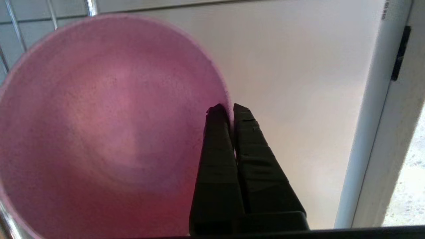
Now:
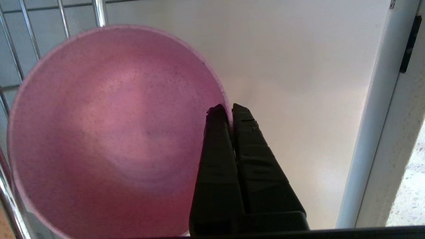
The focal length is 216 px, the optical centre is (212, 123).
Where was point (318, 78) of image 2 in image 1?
[313, 87]
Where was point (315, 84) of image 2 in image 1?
[311, 93]
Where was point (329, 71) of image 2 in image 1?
[324, 81]
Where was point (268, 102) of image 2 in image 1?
[265, 111]
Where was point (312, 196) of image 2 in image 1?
[309, 201]
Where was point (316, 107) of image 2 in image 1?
[312, 115]
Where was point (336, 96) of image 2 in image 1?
[331, 104]
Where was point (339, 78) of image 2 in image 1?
[334, 87]
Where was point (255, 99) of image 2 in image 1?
[252, 108]
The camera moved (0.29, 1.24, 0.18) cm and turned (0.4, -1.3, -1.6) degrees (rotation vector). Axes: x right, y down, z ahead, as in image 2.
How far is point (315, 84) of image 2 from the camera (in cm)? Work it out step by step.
Match in image 1: (311, 93)
Lens distortion: small
Without the rotation = (311, 93) rotated by (-0.4, 1.3, 1.6) degrees = (318, 97)
Parallax in y = 97 - 84 = 13 px
Pixels from centre = 97 - 123 = -26 px
Depth = (focal length · move down - pixels from centre · move ahead) / parallax = (216 · 1.24 - (-26) · 0.18) / 13 = (267.84 - (-4.68)) / 13 = 272.52 / 13 = 21.0 cm
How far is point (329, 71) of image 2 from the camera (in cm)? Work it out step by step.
Match in image 1: (324, 81)
Lens distortion: small
Without the rotation = (324, 81) rotated by (-0.4, 1.3, 1.6) degrees = (331, 85)
Parallax in y = 85 - 71 = 14 px
Pixels from centre = 85 - 123 = -38 px
Depth = (focal length · move down - pixels from centre · move ahead) / parallax = (216 · 1.24 - (-38) · 0.18) / 14 = (267.84 - (-6.84)) / 14 = 274.68 / 14 = 19.6 cm
